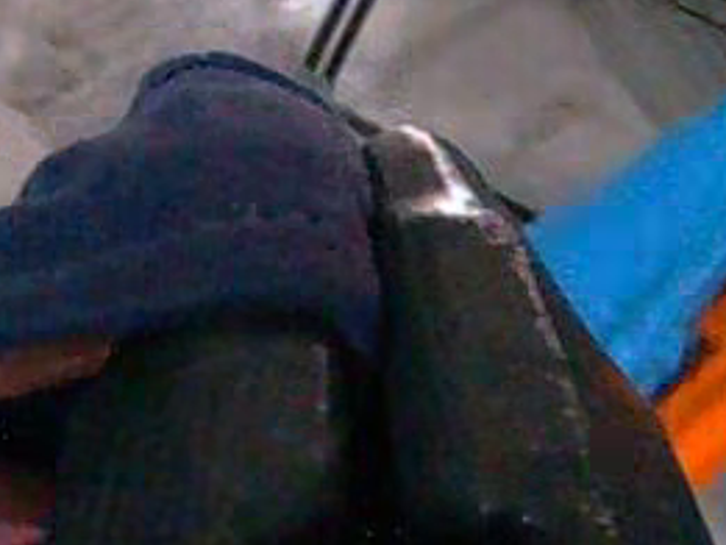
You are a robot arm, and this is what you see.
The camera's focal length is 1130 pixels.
Which sits further from the lens, the spot at (x=307, y=18) or the spot at (x=260, y=285)?
the spot at (x=307, y=18)
How far would I have to move to get from the spot at (x=307, y=18) to the spot at (x=413, y=145) in a straight line? No need to be exact.
139 cm
In this picture, how far from the camera is the spot at (x=413, y=145)? No need to be exact.
9 cm
How far does the camera sit from the spot at (x=271, y=190)? No need to be exact.
7 cm
Find the real distance, not the image one, between the spot at (x=126, y=248) and the spot at (x=271, y=190). No need to be exact.
1 cm
Depth estimate for the spot at (x=126, y=248), please. No need to be exact.
7 cm
What's the camera's distance to the spot at (x=407, y=285)? No need to be exact.
7 cm
